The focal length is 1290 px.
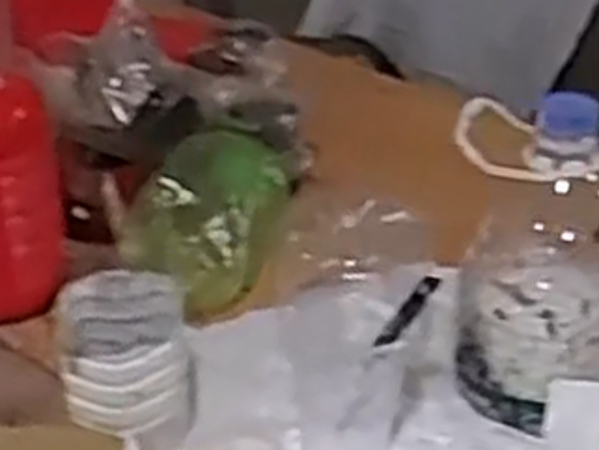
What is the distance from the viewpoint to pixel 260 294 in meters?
0.778

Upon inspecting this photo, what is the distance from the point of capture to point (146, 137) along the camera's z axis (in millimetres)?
849

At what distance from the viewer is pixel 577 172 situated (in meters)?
0.630

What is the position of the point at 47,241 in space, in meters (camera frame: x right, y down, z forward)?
(-0.148, 0.010, 0.772)

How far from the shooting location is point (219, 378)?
70.8cm

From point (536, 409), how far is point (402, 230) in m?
0.126

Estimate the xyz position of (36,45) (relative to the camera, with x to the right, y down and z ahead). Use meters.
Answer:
(-0.203, -0.139, 1.008)

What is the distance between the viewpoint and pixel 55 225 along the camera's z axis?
30.38 inches

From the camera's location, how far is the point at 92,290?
2.215 feet

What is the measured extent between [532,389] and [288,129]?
0.298 meters

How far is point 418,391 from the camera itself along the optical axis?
0.690 m

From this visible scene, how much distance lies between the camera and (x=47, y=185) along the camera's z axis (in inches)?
29.90

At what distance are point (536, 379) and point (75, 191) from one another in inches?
12.78

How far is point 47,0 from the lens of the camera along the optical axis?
3.902 ft

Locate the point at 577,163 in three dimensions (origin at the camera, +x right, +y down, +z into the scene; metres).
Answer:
(0.136, -0.030, 0.626)

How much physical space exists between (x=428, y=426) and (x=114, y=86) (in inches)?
14.01
